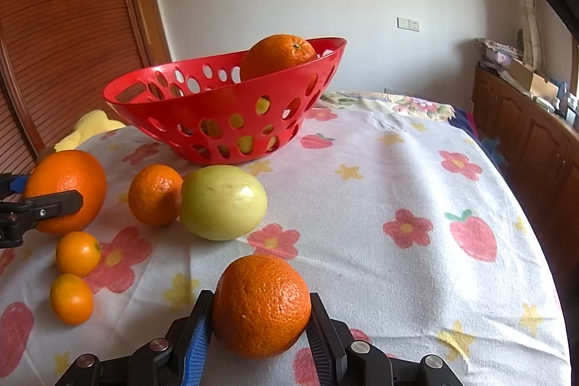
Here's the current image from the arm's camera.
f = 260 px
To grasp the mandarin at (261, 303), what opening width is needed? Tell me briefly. Somewhere near 0.039m.
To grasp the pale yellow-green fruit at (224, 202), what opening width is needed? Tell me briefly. Somewhere near 0.051m.
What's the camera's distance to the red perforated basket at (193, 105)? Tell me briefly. That's 0.145m.
